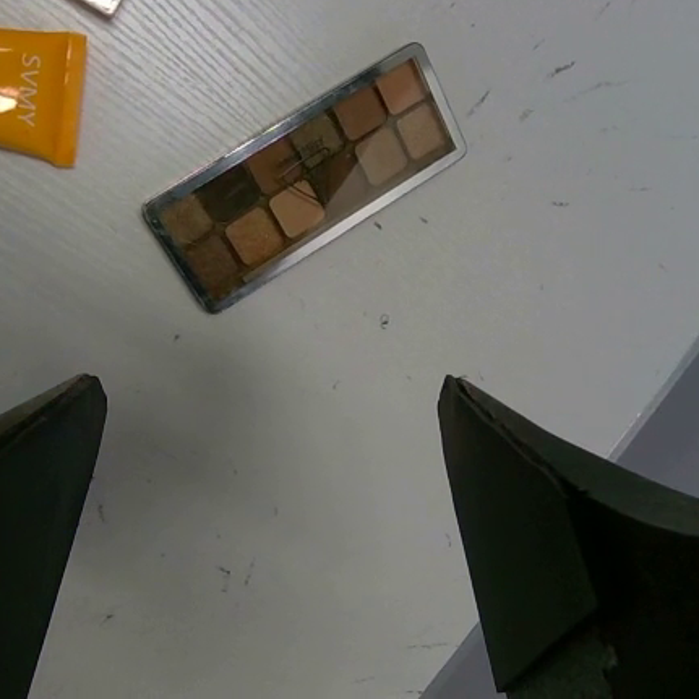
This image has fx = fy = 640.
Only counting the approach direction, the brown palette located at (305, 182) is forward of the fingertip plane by 12.5 cm.
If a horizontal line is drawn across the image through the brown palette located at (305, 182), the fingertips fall below it.
